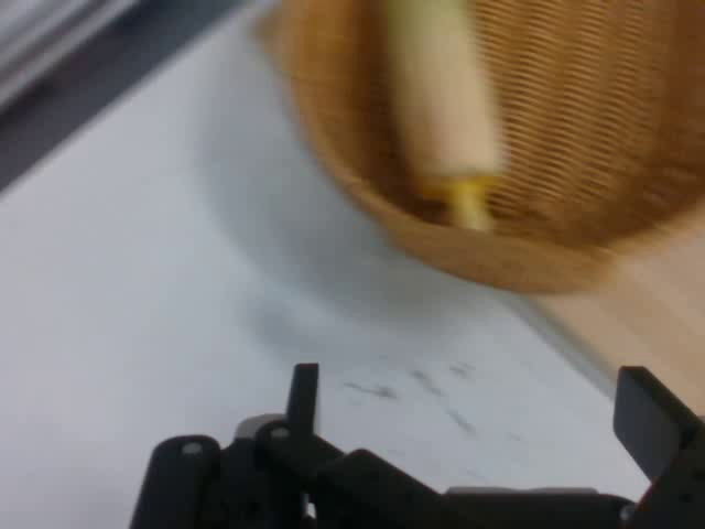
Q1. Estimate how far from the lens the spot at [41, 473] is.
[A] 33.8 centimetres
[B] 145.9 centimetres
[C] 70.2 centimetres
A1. A

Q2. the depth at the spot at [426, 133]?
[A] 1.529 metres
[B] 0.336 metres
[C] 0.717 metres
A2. B

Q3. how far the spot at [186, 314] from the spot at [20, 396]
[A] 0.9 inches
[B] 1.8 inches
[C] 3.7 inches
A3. C

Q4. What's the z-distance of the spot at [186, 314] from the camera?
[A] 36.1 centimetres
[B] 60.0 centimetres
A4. A

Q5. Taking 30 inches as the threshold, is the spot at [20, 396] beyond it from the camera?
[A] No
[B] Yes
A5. A

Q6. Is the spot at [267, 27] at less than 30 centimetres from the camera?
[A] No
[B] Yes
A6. A

